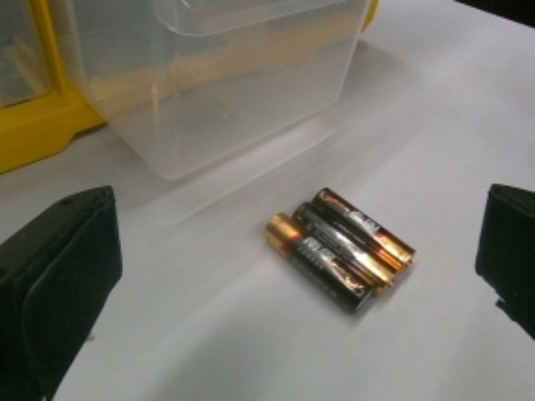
Looking through the camera, the dark battery at column 326, row 268 is about 160 millimetres away.
The estimated width of the dark battery at column 326, row 268 is 14 millimetres.
In real life, the dark battery at column 326, row 268 is about 49 millimetres long.
